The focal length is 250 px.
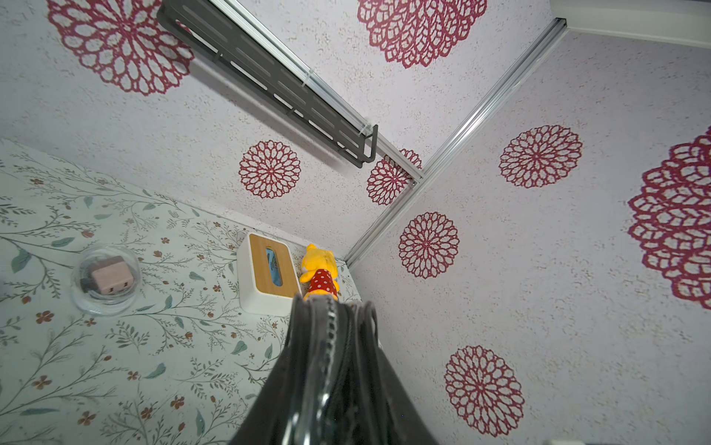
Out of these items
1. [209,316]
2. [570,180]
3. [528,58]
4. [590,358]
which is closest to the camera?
[209,316]

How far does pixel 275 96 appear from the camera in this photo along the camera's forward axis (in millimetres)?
533

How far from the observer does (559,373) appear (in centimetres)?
52.0

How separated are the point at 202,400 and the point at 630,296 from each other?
0.78 m

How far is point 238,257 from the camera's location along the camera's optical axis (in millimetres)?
595

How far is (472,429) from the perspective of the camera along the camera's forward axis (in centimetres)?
59.6

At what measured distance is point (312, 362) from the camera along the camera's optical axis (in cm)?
6.4

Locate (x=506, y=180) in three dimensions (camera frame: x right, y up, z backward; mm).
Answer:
(474, 107, -700)

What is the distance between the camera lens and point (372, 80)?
628 mm

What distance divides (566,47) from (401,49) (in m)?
0.48

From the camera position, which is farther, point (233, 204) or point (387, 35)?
point (233, 204)

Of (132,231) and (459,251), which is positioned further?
(459,251)

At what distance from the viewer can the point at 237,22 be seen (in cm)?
45.0

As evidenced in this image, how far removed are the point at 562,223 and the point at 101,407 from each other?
88.4 cm

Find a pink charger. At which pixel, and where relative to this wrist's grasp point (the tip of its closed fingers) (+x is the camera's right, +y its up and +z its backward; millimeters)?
(109, 279), offset (-339, -32, -272)

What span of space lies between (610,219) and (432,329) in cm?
47.5

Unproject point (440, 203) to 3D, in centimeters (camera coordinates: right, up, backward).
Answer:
(34.0, 5.2, -82.7)

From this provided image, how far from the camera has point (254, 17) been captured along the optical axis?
462 millimetres
